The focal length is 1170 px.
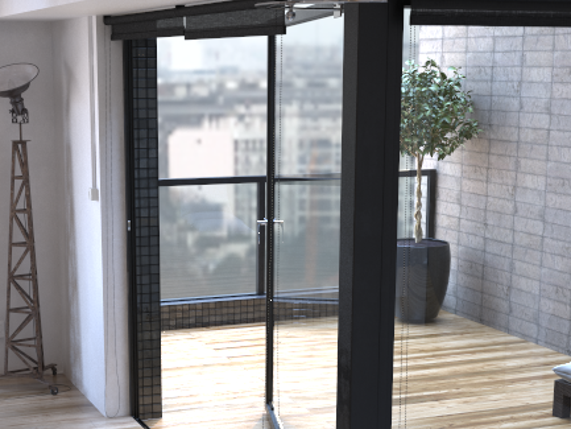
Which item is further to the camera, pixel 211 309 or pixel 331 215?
pixel 211 309

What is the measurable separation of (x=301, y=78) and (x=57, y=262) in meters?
2.55

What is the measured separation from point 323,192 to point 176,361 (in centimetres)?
334

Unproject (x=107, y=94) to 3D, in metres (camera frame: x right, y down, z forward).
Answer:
(-0.89, -0.59, 5.86)

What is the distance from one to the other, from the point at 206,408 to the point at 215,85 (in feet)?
125

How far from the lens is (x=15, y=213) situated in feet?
21.4

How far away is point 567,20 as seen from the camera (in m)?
3.72

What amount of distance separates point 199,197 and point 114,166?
8.08 feet

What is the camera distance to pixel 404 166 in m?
3.67

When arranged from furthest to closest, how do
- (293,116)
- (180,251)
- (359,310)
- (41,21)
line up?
(180,251) → (41,21) → (293,116) → (359,310)

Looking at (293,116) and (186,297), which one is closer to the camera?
(293,116)

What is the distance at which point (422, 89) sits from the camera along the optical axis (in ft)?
12.0

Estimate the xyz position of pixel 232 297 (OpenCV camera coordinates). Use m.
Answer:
(-0.39, 0.61, 8.52)

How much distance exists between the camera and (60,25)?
6498 mm

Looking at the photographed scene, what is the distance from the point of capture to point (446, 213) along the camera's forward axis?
375 cm

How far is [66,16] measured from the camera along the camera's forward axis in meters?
5.94

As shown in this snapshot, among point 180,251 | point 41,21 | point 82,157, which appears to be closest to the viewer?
point 82,157

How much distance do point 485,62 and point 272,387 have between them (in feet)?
9.22

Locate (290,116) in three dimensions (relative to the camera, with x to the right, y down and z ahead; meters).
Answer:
(0.02, -0.43, 5.27)

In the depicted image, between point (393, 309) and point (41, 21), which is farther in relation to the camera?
point (41, 21)

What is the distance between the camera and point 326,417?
4.28 meters

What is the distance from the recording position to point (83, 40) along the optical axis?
6.04 meters

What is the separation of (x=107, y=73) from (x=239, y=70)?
3833 cm
